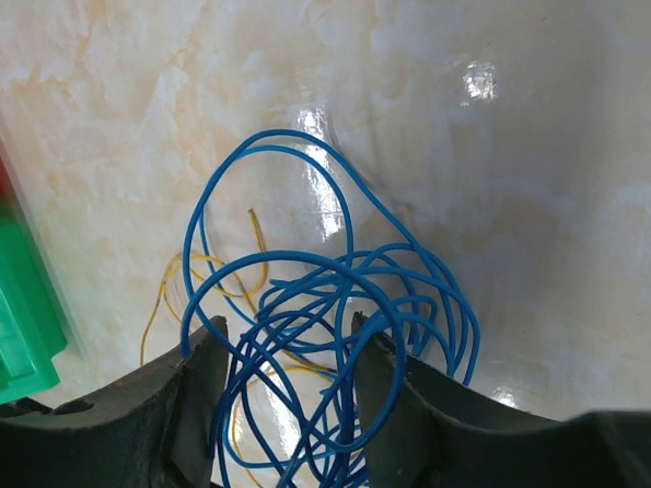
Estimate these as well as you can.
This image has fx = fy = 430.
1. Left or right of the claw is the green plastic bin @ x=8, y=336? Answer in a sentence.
In this image, the green plastic bin @ x=8, y=336 sits on the gripper's left.
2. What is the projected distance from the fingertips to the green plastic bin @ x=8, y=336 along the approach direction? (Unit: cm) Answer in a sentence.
Measured along the approach axis, the fingertips are short of the green plastic bin @ x=8, y=336 by 6.4 centimeters.
